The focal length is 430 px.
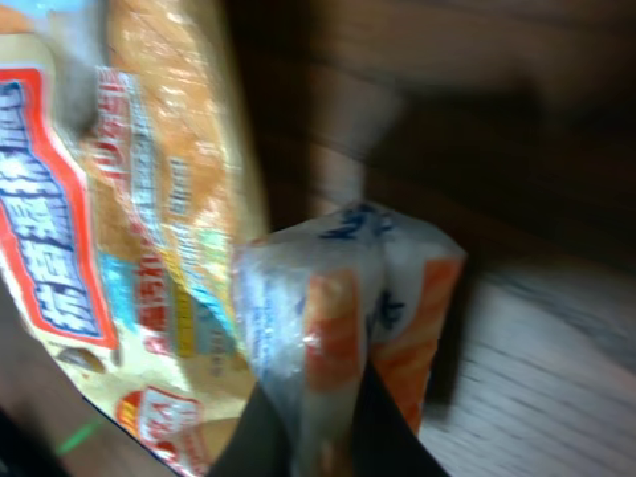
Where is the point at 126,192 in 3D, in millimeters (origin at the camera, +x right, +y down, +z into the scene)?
(-46, -11, 102)

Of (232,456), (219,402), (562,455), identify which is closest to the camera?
(232,456)

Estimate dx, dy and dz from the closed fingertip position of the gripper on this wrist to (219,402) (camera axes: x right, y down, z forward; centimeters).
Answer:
(-2.7, 1.4, 3.3)

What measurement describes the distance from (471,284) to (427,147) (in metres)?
0.033

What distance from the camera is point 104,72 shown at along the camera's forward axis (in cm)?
8.8

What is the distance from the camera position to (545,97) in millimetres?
78

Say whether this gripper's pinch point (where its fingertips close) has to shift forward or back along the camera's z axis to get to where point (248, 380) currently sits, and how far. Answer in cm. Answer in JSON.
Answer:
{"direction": "forward", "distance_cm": 3.6}

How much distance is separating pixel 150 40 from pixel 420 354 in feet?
0.265

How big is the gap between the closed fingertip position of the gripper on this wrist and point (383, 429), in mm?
35

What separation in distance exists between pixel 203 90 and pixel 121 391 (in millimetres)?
102

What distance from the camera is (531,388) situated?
102 mm

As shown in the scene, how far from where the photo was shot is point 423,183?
0.097 meters

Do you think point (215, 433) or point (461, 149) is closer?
point (461, 149)

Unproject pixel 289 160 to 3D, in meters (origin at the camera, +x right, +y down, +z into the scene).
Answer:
(-0.008, -0.021, 0.115)

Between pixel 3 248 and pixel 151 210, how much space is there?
70mm

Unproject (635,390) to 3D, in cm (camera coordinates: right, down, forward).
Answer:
(6.6, 3.1, 9.0)

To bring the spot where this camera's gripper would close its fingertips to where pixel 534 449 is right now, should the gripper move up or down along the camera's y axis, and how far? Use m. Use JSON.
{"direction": "down", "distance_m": 0.019}

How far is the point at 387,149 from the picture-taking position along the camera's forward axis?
0.098 meters

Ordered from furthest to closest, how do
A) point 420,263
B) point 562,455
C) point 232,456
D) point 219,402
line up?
point 219,402 > point 562,455 > point 420,263 > point 232,456

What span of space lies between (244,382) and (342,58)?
0.310ft

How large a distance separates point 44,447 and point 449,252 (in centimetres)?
51.1

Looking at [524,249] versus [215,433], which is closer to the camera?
[524,249]

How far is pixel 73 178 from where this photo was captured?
0.353 feet

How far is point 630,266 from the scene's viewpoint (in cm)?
8.2

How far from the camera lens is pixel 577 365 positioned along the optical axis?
9.4cm

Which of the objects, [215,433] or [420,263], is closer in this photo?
[420,263]

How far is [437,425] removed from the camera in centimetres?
12.3
